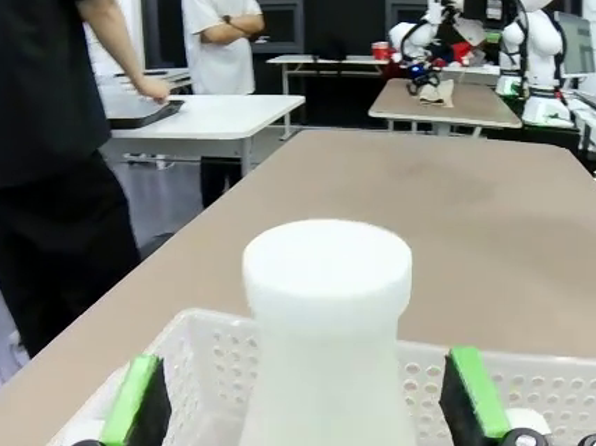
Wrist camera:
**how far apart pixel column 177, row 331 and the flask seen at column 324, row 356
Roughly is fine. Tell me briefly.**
Looks like 0.17 m.

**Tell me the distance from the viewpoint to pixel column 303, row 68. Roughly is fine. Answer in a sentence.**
I'd say 4.52 m.

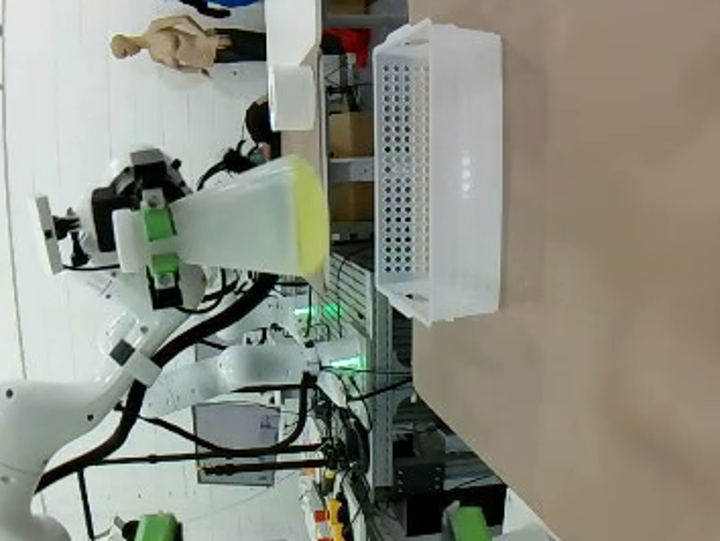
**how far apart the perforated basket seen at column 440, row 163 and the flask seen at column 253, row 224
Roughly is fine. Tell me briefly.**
Looks like 0.18 m.

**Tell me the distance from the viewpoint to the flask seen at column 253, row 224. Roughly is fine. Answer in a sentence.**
I'd say 0.60 m.

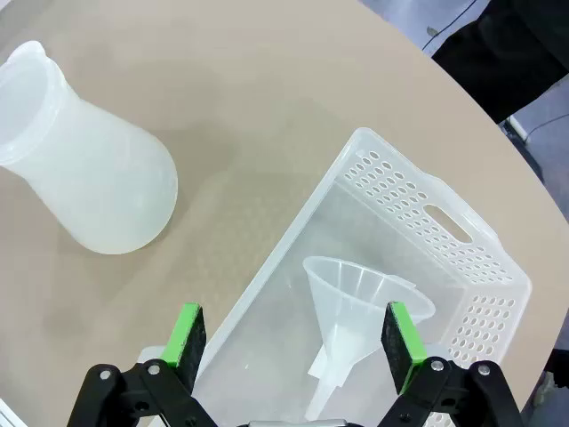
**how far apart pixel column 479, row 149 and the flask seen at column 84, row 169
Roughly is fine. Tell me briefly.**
Looks like 0.37 m.

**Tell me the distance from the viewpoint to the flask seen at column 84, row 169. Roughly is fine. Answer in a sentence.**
I'd say 0.13 m.

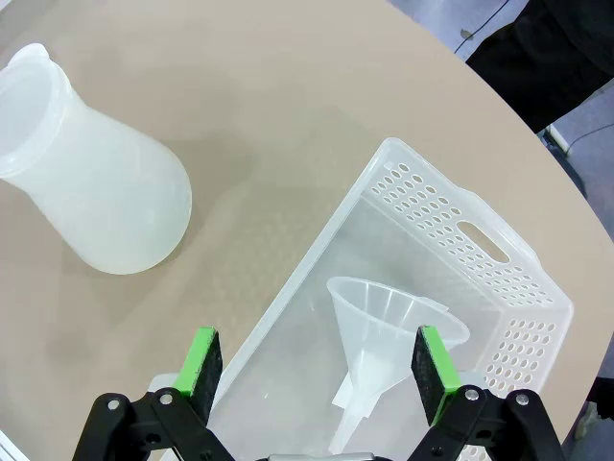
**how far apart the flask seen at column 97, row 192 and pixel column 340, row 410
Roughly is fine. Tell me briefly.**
Looks like 0.23 m.

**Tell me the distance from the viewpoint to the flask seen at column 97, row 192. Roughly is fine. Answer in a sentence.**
I'd say 0.14 m.

